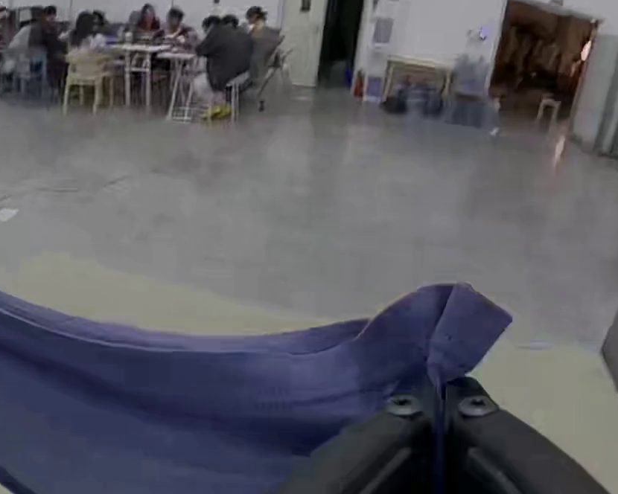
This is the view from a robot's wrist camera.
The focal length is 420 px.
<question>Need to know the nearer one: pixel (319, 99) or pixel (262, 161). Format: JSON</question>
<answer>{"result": "pixel (262, 161)"}</answer>
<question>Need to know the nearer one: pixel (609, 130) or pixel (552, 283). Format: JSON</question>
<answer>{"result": "pixel (552, 283)"}</answer>
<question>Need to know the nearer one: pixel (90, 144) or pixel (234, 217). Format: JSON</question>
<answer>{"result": "pixel (234, 217)"}</answer>
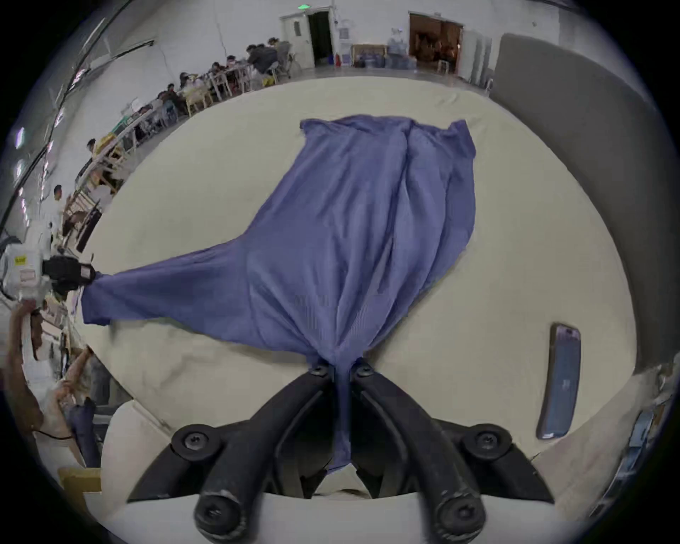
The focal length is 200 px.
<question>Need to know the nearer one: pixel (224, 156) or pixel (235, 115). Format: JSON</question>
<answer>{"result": "pixel (224, 156)"}</answer>
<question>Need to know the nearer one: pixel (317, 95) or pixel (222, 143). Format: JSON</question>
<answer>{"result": "pixel (222, 143)"}</answer>
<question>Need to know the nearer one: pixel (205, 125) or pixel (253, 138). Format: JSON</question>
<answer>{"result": "pixel (253, 138)"}</answer>
